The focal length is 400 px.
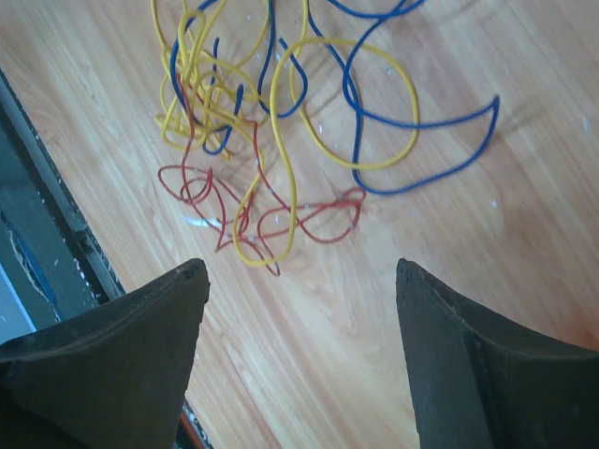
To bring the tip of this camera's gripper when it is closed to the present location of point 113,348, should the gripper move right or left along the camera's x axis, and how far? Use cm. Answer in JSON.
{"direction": "left", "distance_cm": 3.7}

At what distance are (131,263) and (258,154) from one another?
14.7 cm

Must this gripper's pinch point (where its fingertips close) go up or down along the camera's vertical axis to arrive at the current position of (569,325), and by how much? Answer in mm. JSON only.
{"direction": "down", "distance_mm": 22}

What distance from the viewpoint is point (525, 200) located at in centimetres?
14.9

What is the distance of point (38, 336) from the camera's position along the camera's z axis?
83 millimetres

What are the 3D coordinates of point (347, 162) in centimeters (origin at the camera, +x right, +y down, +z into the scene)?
(2.2, -2.8, 18.3)

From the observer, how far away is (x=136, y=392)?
0.09 metres

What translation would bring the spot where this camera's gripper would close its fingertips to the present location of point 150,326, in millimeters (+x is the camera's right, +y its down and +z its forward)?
(-36, 8, -49)

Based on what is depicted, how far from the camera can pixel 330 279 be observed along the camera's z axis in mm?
205

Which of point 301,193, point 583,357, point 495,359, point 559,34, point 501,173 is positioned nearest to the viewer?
point 583,357

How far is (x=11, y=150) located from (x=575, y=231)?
402 millimetres

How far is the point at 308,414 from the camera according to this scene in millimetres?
238

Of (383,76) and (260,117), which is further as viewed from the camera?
(260,117)

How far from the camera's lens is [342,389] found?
0.22 m

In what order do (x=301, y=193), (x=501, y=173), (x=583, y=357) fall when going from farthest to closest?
(x=301, y=193) → (x=501, y=173) → (x=583, y=357)

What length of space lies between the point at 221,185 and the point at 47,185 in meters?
0.20

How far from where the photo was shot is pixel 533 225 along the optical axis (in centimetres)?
14.9

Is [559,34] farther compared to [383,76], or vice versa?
[383,76]

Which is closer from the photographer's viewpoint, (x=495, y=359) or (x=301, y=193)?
(x=495, y=359)

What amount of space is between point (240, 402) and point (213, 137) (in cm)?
17.2

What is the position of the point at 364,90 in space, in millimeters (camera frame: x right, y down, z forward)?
(28, -58, 172)

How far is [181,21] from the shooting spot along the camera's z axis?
20.7 centimetres

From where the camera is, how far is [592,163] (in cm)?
13.4

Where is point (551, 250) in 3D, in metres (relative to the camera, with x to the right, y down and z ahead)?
(0.096, 0.010, 0.148)

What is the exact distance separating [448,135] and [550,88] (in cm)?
3.8

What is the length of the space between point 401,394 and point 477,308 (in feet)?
0.41

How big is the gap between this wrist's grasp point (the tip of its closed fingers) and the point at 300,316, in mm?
80
